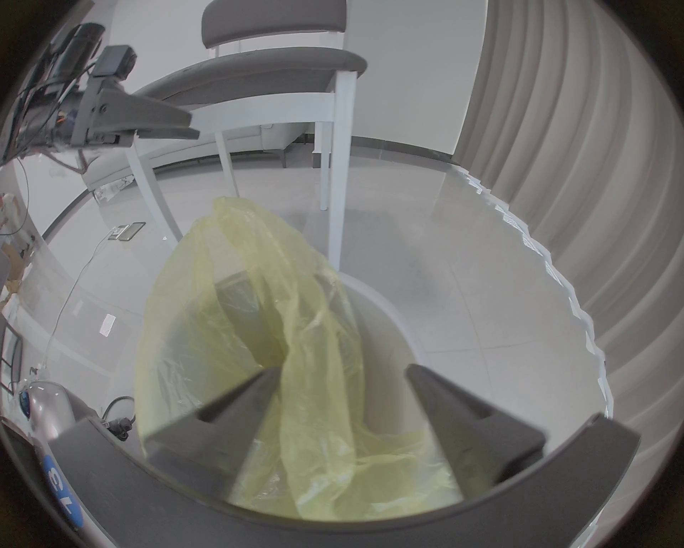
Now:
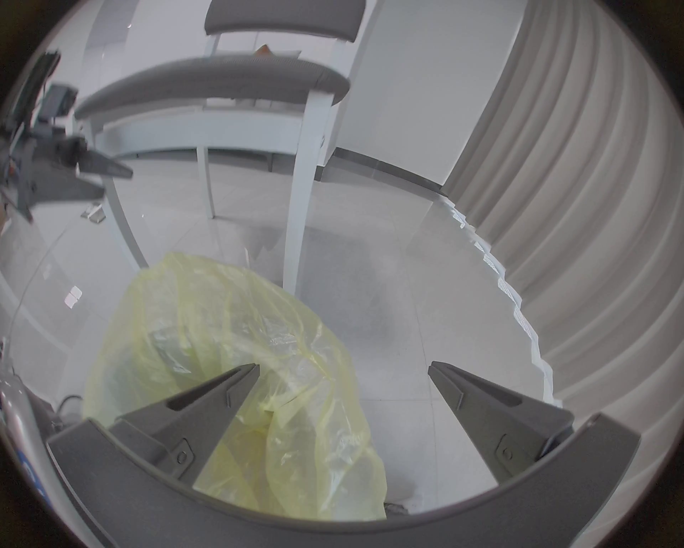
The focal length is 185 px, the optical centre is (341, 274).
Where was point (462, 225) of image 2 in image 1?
[478, 190]
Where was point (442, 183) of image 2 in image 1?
[452, 152]
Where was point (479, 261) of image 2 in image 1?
[500, 221]
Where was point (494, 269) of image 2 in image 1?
[516, 227]
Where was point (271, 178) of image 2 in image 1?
[287, 173]
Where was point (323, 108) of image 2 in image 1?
[350, 84]
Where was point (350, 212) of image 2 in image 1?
[370, 191]
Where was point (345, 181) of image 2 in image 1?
[358, 164]
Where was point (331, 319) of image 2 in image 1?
[374, 284]
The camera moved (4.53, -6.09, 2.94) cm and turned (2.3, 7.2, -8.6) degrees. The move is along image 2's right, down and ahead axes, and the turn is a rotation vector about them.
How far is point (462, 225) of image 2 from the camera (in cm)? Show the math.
In image 1: (478, 190)
Lens distortion: too large to triangulate
Depth by eye ~ 128.4 cm
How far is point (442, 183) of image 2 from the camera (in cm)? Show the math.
In image 1: (452, 152)
Lens distortion: too large to triangulate
Depth by eye ~ 161.8 cm
